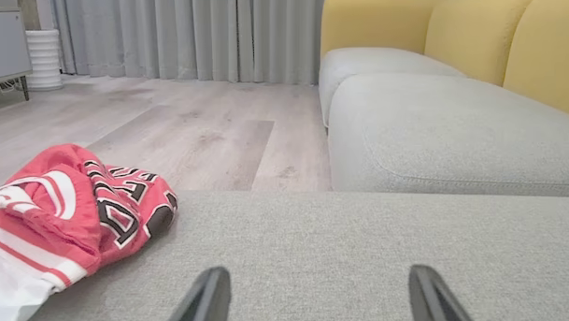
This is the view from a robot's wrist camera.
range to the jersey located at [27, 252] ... 0.284 meters
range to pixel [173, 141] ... 2.050 meters
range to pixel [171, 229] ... 0.380 meters
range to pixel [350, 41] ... 2.915 meters
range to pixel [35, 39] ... 3.040 meters
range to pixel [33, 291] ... 0.258 meters
